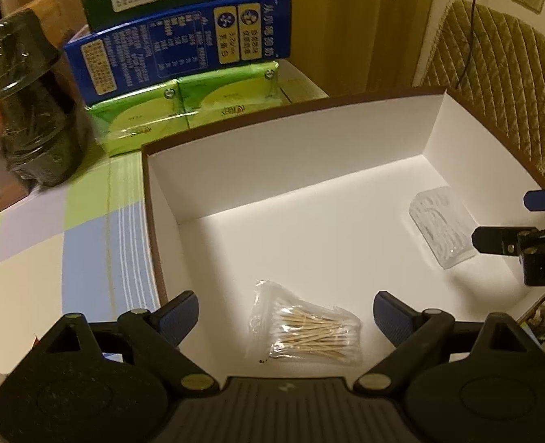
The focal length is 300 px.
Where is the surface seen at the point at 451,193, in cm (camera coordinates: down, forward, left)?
(-3.2, 30.4, -20.4)

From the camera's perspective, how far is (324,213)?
0.326 m

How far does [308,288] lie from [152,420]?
238mm

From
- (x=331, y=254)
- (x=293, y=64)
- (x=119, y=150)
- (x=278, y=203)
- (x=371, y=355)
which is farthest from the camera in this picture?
(x=293, y=64)

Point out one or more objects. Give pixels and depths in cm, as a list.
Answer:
- checked pastel tablecloth (49,239): 31.5 cm

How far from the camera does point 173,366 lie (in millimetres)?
66

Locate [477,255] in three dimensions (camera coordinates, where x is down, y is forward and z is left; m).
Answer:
(0.038, 0.285, -0.230)

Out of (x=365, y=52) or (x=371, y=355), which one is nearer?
(x=371, y=355)

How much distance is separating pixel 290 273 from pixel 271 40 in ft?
0.904

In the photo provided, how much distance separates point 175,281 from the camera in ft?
0.664

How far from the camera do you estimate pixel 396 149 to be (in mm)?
349

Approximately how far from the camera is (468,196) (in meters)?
0.315

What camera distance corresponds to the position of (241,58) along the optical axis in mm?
339

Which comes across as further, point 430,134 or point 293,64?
point 293,64

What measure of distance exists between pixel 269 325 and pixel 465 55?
0.711 metres

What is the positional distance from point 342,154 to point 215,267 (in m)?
0.181

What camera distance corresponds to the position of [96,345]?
0.070 m

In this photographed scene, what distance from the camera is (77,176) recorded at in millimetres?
377
